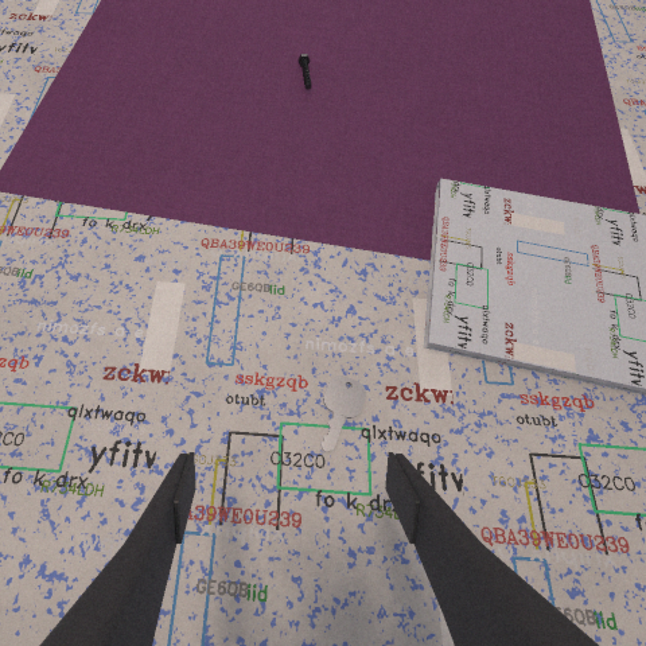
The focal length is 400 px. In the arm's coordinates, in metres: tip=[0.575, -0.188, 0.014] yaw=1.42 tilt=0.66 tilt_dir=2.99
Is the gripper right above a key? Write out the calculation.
Key: at (341, 407)
Where the gripper would land if lowered straight down: (282, 477)
Gap right in the image: about 0.034 m
Gap up in the image: about 0.038 m
Image right, in the arm's axes = (cos(yaw), sin(yaw)) = (cos(1.42), sin(1.42)) = (0.150, 0.989)
Image up, in the arm's axes = (-sin(yaw), cos(yaw)) = (-0.989, 0.150)
Move = gap right * image right + gap up * image up = 0.034 * (0.150, 0.989) + 0.038 * (-0.989, 0.150) = (-0.032, 0.039) m
New position = tip + move = (0.575, -0.188) + (-0.032, 0.039) = (0.543, -0.149) m
Length of the move = sqrt((-0.032)^2 + 0.039^2) = 0.050 m
Lined up (within 0.02 m)? 0.050 >= 0.02, so no
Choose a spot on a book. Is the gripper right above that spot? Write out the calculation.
Book: at (564, 290)
Where the gripper would land if lowered straight down: (282, 477)
Gap right in the image: about 0.182 m
Gap up in the image: about 0.114 m
Image right, in the arm's axes = (cos(yaw), sin(yaw)) = (cos(1.42), sin(1.42)) = (0.150, 0.989)
Image up, in the arm's axes = (-sin(yaw), cos(yaw)) = (-0.989, 0.150)
Move = gap right * image right + gap up * image up = 0.182 * (0.150, 0.989) + 0.114 * (-0.989, 0.150) = (-0.085, 0.197) m
New position = tip + move = (0.575, -0.188) + (-0.085, 0.197) = (0.490, 0.009) m
Length of the move = sqrt((-0.085)^2 + 0.197^2) = 0.215 m
Lined up (within 0.02 m)? 0.215 >= 0.02, so no
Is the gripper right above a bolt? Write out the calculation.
Bolt: at (306, 70)
Where the gripper would land if lowered straight down: (282, 477)
Gap right in the image: about 0.023 m
Gap up in the image: about 0.326 m
Image right, in the arm's axes = (cos(yaw), sin(yaw)) = (cos(1.42), sin(1.42)) = (0.150, 0.989)
Image up, in the arm's axes = (-sin(yaw), cos(yaw)) = (-0.989, 0.150)
Move = gap right * image right + gap up * image up = 0.023 * (0.150, 0.989) + 0.326 * (-0.989, 0.150) = (-0.319, 0.072) m
New position = tip + move = (0.575, -0.188) + (-0.319, 0.072) = (0.256, -0.116) m
Length of the move = sqrt((-0.319)^2 + 0.072^2) = 0.327 m
Lined up (within 0.02 m)? 0.327 >= 0.02, so no
